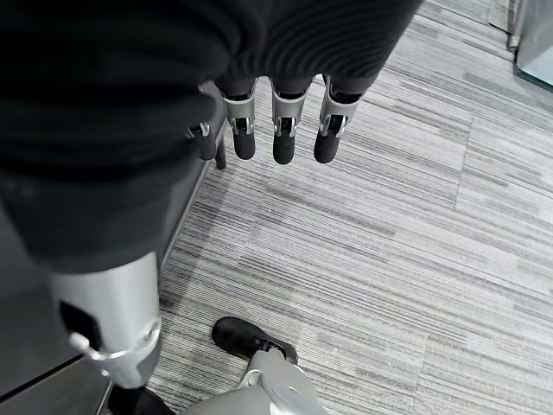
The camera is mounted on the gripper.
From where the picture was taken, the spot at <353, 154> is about 0.671 m away.
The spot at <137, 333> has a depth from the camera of 0.092 m.
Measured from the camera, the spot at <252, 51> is 0.069 m away.
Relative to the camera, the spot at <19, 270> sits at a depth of 0.136 m.
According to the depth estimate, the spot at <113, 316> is 0.080 m from the camera.
